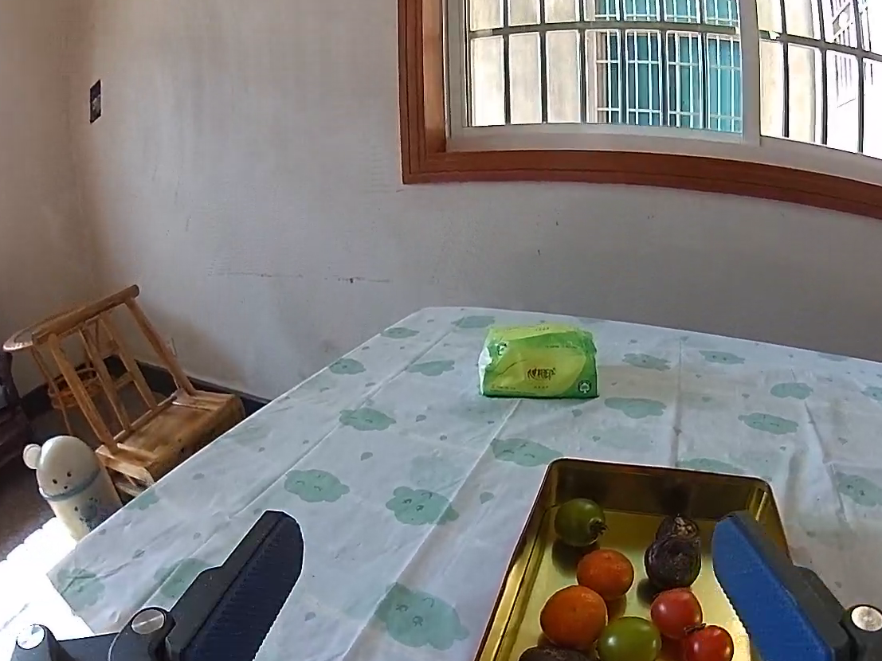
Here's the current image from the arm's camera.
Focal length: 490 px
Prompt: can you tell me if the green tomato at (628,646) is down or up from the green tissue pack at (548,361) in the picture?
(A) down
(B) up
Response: A

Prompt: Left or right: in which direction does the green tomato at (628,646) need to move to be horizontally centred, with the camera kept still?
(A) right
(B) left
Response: B

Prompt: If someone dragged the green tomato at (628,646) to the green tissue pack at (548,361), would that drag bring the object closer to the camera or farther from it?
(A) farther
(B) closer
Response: A

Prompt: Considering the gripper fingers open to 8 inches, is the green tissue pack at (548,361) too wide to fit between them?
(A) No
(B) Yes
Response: A

